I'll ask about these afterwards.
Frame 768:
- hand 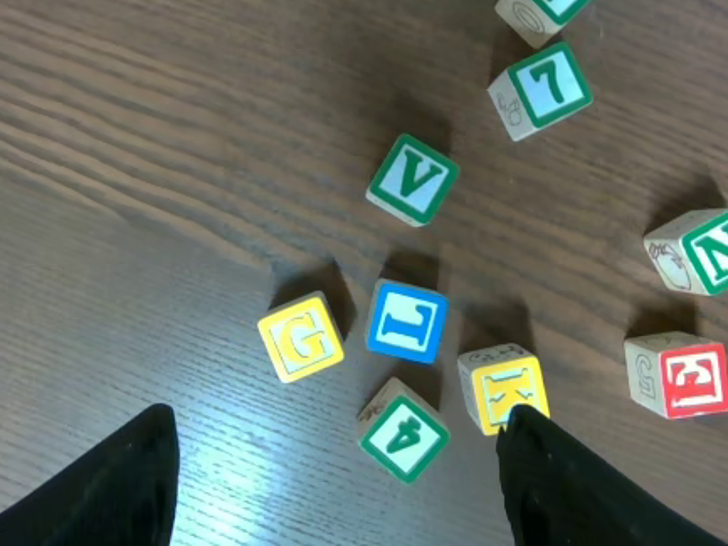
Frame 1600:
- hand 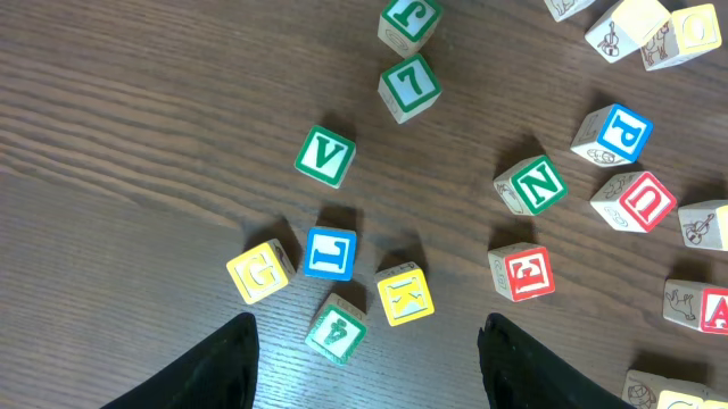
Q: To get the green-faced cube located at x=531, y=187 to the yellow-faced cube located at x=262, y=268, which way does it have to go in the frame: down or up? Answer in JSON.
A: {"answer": "down"}
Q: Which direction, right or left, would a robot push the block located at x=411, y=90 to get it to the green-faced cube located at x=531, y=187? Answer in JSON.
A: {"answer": "right"}
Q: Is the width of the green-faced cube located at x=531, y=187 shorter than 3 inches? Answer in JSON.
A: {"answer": true}
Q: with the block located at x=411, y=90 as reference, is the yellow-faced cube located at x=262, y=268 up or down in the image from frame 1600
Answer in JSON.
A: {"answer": "down"}
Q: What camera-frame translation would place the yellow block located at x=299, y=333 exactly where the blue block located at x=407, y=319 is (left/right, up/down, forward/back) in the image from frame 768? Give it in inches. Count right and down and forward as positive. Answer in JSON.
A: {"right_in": 1.8, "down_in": -0.2, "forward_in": 0.0}
